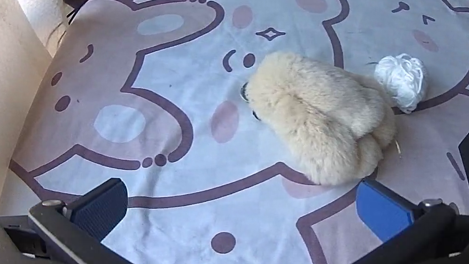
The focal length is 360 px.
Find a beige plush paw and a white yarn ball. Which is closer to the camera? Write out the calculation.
Beige plush paw: at (320, 117), depth ≈ 29.4 cm
White yarn ball: at (402, 80), depth ≈ 34.9 cm
Depths: 29.4 < 34.9
Closer: beige plush paw
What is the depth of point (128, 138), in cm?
36.1
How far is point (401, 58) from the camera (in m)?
0.370
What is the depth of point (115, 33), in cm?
46.3
